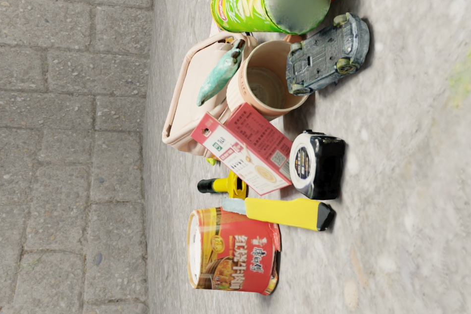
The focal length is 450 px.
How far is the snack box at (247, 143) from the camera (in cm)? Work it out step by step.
Edge pixels: (206, 113), (290, 184)
True size ≈ 13.7 cm
Size in pixels = √((290 − 206)² + (184 − 113)²) = 110 px
Distance = focal length × true size / size in pixels = 450 × 13.7 / 110 = 56.0 cm
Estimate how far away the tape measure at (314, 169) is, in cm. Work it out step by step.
Edge pixels: (317, 132), (317, 199)
True size ≈ 7.1 cm
Size in pixels = 199 − 132 = 67 px
Distance = focal length × true size / size in pixels = 450 × 7.1 / 67 = 47.7 cm
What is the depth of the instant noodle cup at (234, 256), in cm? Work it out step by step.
Edge pixels: (187, 249), (281, 249)
True size ≈ 13.5 cm
Size in pixels = 281 − 187 = 94 px
Distance = focal length × true size / size in pixels = 450 × 13.5 / 94 = 64.6 cm
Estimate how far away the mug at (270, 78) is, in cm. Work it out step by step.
Edge pixels: (268, 41), (268, 120)
True size ≈ 9.9 cm
Size in pixels = 120 − 41 = 79 px
Distance = focal length × true size / size in pixels = 450 × 9.9 / 79 = 56.4 cm
